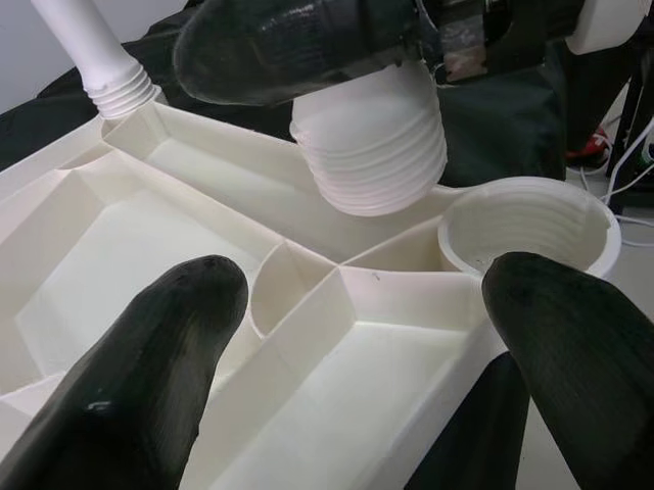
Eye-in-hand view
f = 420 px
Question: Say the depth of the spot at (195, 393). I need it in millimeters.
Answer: 71

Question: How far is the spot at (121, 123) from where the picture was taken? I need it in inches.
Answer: 12.3

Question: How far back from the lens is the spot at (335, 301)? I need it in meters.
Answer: 0.147

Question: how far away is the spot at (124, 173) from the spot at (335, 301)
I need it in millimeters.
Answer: 208

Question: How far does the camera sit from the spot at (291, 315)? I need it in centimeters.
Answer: 13.9

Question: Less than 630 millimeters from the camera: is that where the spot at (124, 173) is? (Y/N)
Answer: Y

